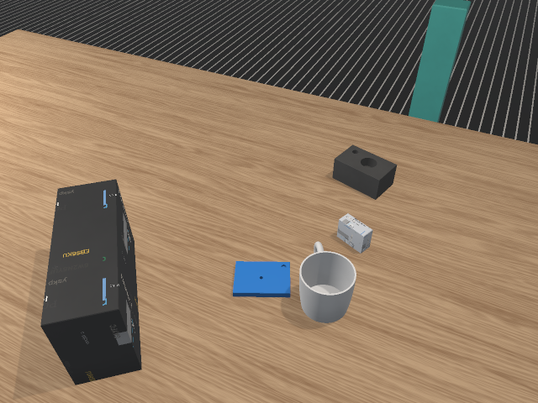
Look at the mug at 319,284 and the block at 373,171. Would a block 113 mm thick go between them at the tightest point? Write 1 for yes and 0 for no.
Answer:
1
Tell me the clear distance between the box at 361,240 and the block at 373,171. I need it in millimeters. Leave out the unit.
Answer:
103
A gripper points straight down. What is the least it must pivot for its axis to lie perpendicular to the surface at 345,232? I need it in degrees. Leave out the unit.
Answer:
90
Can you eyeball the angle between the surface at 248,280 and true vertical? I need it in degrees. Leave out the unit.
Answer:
90
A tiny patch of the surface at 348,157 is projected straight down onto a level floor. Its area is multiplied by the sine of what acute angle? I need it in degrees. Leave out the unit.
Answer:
89
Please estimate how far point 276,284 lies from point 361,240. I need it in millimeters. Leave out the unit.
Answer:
156
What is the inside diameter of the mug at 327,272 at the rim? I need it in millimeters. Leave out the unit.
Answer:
74
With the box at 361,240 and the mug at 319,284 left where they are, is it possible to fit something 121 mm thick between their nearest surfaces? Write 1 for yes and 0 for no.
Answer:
0
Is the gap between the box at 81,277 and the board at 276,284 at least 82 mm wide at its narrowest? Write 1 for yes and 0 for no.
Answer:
1
